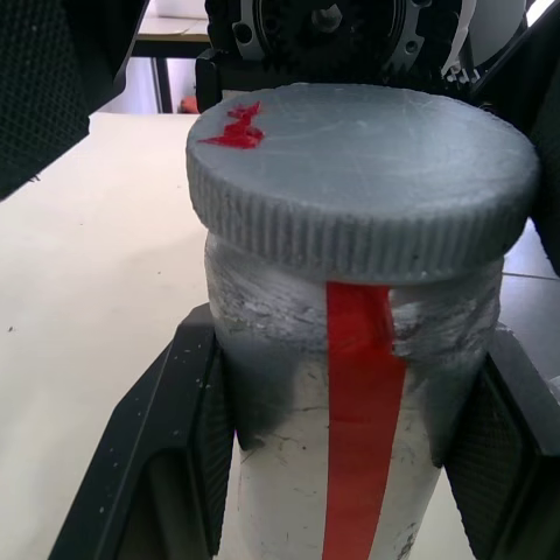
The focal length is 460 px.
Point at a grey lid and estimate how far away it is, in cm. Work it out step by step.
Location: (398, 160)
Opposite edges: (187, 166), (530, 200)
Span in the image = sqrt((530 - 187)**2 + (200 - 166)**2) = 345 px
Actual span ~ 4.4 cm
Distance from the camera = focal length * actual span / span in the image = 460 * 4.4 / 345 = 5.9 cm
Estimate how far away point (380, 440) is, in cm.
6.7
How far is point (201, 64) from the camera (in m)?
0.120
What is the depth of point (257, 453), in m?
0.078
